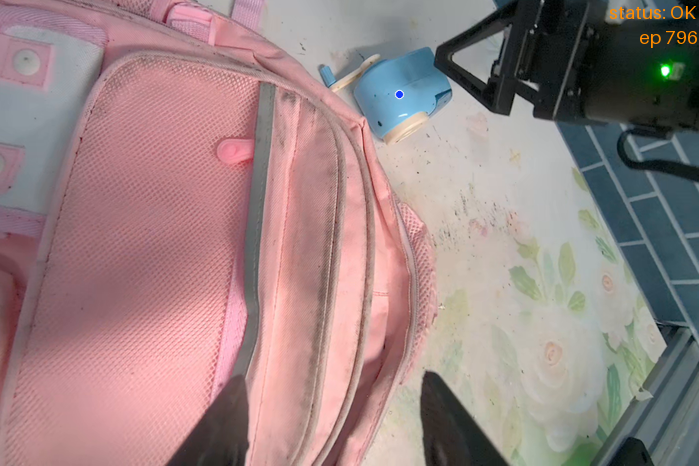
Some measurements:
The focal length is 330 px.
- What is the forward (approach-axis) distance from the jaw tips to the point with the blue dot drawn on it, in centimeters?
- 25.6 cm.
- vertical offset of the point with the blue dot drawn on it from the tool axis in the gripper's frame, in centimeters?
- 2.7 cm up.
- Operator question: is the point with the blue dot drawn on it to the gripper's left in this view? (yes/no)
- No.
